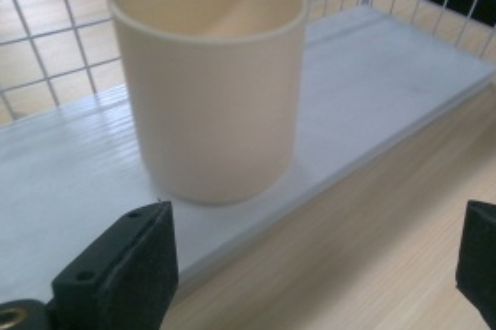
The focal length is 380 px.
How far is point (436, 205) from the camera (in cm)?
23.5
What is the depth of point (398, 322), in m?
0.18
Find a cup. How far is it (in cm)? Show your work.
Pixel: (230, 143)
Edge pixels: (129, 95), (297, 95)
Apparent span = 297 - 129 = 168 px
Real span ≈ 7.6 cm
Distance from the camera = focal length × real span / apparent span = 380 × 7.6 / 168 = 17.2 cm
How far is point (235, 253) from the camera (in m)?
0.20
